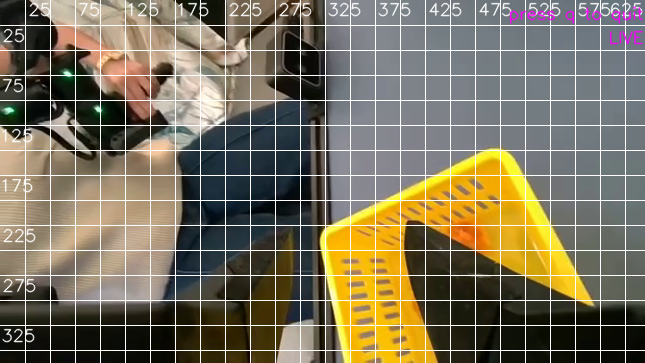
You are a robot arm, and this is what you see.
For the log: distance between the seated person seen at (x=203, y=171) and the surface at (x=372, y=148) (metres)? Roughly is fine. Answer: 0.45
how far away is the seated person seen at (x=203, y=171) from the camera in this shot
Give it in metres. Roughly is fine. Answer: 0.63
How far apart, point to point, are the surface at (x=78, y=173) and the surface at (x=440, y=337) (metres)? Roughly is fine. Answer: 0.59
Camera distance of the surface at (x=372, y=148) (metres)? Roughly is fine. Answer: 0.26
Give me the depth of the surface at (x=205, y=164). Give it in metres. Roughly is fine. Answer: 0.63
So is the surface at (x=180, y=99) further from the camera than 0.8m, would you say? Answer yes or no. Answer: Yes
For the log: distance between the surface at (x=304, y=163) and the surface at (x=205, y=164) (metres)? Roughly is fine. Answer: 0.20
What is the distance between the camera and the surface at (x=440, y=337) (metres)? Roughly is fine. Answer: 0.09
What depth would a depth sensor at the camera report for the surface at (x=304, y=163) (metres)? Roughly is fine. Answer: 0.57
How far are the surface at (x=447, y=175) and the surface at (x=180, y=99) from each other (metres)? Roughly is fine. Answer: 1.86
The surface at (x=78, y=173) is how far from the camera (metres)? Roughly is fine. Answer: 0.51
